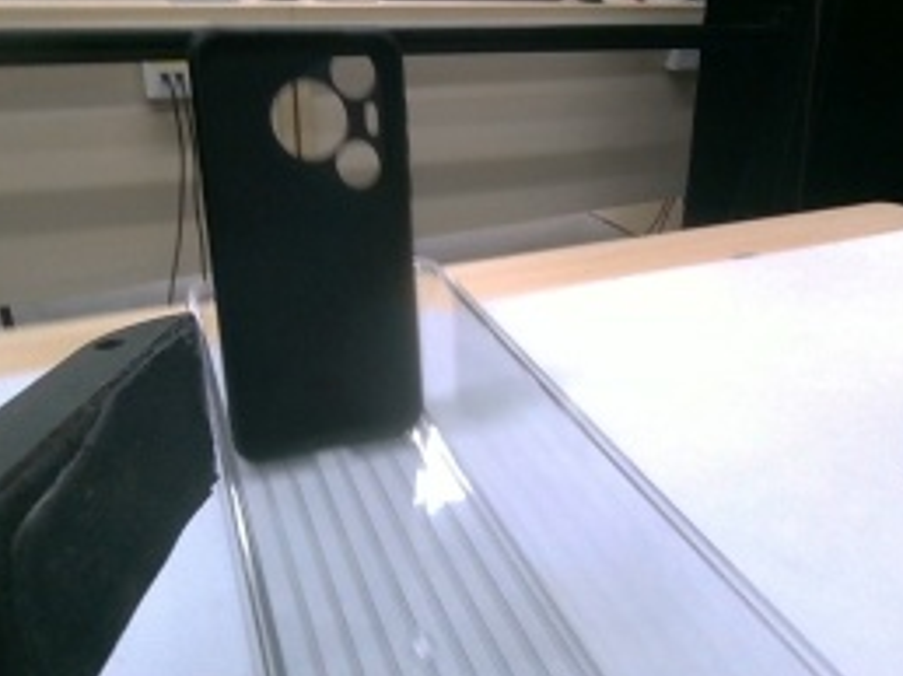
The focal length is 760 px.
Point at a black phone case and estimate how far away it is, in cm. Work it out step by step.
Location: (309, 243)
Opposite edges: (295, 33), (330, 445)
Span in pixels = sqrt((330 - 295)^2 + (445 - 33)^2) = 413 px
Real span: about 16.1 cm
Distance = focal length * real span / span in pixels = 760 * 16.1 / 413 = 29.6 cm
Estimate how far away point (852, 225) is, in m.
0.656
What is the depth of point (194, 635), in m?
0.233
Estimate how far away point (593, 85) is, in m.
1.757
